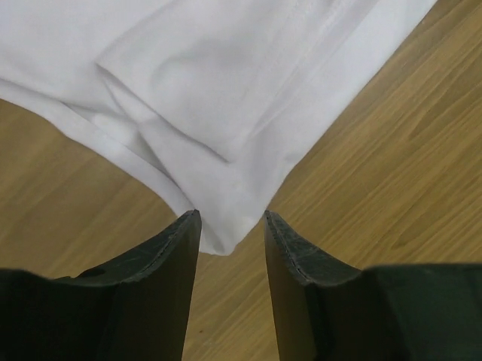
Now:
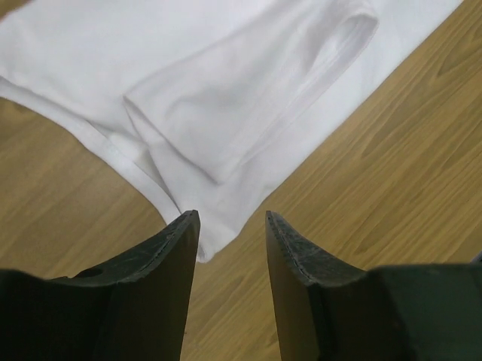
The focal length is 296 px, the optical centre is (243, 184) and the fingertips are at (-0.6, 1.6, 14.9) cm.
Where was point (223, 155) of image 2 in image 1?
[230, 126]
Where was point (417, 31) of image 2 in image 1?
out of view
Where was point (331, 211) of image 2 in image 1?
[370, 201]
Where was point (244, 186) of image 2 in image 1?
[261, 160]
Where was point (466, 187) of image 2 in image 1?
out of view
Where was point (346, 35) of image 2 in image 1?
out of view
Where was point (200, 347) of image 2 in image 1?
[217, 345]
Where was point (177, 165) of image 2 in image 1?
[176, 144]
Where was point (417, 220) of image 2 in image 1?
[467, 212]
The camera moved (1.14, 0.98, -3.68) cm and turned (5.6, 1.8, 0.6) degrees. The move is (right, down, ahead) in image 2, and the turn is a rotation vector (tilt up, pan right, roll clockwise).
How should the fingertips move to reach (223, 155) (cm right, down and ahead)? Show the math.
Match in image 1: (230, 126)
Lens distortion: small
Corrected for the turn = (230, 126) rotated by (-5.6, -1.8, -0.6) degrees = (220, 156)
Shift in x = 220 - 223 = -3 px, too small to triangulate
Estimated depth ≈ 23.3 cm
Right of the camera = (x - centre x) · depth / focal length = (223 - 243) · 23.3 / 296 = -1.6 cm
Down from the camera = (y - centre y) · depth / focal length = (155 - 184) · 23.3 / 296 = -2.3 cm
Offset = (right, down, depth) - fingertips = (-1.6, -2.3, 23.3) - (-0.6, 1.6, 14.9) = (-1.0, -3.9, 8.4) cm
Between the fingers? no
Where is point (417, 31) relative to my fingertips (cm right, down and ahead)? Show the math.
Match in image 1: out of view, so can't triangulate
Estimated depth ≈ 23.5 cm
Right of the camera ≈ 14.1 cm
Down from the camera ≈ -12.4 cm
Offset = (right, down, depth) - fingertips = (14.1, -12.4, 23.5) - (-0.6, 1.6, 14.9) = (14.7, -14.0, 8.6) cm
Between the fingers? no
